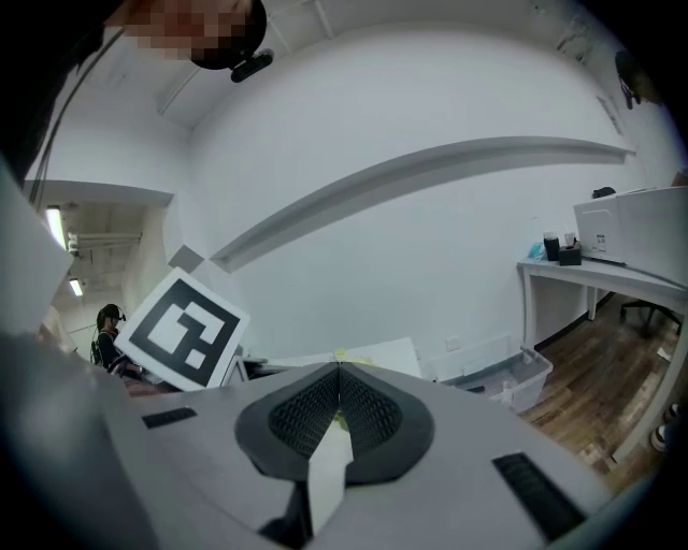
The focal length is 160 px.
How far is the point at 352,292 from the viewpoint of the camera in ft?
3.207

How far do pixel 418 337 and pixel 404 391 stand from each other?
1016 mm

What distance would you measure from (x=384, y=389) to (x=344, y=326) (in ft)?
3.236

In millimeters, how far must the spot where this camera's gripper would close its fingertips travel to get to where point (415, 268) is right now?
879

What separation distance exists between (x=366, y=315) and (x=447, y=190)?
2.881 feet

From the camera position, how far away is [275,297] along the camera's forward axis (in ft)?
3.649

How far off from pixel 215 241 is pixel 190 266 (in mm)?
385

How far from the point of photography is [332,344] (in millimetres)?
1066

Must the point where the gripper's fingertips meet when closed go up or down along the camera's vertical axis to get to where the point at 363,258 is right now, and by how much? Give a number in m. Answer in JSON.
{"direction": "up", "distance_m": 0.177}

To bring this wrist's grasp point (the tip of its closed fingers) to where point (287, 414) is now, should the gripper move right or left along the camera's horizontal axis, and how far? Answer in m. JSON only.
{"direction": "left", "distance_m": 0.018}

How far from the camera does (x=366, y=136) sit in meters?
0.696

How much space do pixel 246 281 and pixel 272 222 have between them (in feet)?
1.696

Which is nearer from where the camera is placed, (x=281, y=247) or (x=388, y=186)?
(x=388, y=186)

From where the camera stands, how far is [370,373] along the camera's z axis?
0.088 m

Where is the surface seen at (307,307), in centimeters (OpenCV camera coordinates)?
(-23.0, 18.7, 106.4)

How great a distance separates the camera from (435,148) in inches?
25.04

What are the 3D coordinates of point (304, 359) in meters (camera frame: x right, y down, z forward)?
(-0.147, 0.310, 0.590)

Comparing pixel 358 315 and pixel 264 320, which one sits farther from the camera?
pixel 264 320

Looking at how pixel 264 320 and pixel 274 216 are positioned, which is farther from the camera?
pixel 264 320

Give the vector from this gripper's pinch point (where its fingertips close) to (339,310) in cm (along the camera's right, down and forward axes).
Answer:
(-1.4, 14.4, 90.9)

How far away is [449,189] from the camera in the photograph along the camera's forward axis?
0.752 meters

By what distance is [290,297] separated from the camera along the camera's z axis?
42.59 inches

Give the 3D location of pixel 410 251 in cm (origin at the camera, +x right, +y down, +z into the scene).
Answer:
(37.8, -15.6, 86.4)

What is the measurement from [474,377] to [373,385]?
134.8 cm

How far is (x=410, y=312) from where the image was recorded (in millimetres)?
916
